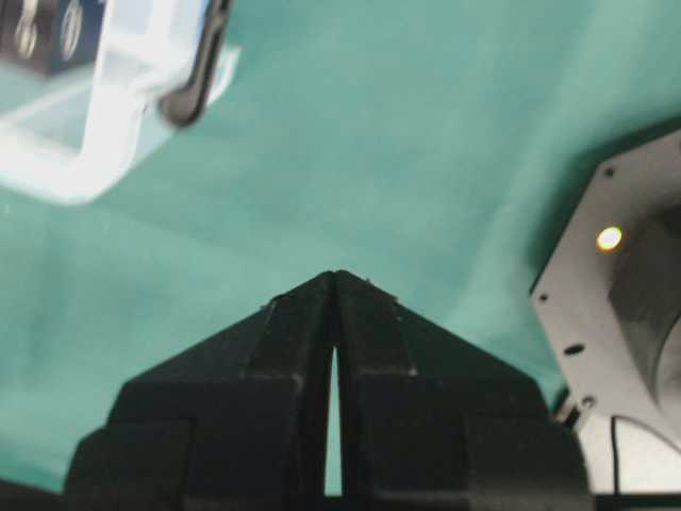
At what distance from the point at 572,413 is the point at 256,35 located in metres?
0.302

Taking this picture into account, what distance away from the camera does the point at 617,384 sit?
16.43 inches

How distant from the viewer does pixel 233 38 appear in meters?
0.376

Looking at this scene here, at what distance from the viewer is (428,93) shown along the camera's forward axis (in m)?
0.377

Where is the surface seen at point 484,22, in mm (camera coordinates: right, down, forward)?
(77, -126, 358)

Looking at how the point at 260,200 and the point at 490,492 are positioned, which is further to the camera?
the point at 260,200

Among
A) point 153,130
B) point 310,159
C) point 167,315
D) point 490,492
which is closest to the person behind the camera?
point 490,492

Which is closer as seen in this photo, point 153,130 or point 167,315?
point 153,130

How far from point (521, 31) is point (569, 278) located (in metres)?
0.138

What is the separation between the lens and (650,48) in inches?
13.89

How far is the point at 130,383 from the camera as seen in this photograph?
0.088 metres

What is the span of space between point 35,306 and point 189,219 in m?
0.132

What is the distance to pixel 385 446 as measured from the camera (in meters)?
0.080

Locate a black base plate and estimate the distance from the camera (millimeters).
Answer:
(608, 310), 396 millimeters

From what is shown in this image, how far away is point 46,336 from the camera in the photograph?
1.565ft

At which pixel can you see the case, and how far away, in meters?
[65, 160], 0.239 meters

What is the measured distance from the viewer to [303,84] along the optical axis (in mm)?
383

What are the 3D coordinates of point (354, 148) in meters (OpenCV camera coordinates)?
(0.010, -0.067, 0.395)

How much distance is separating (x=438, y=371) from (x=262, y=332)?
31 mm
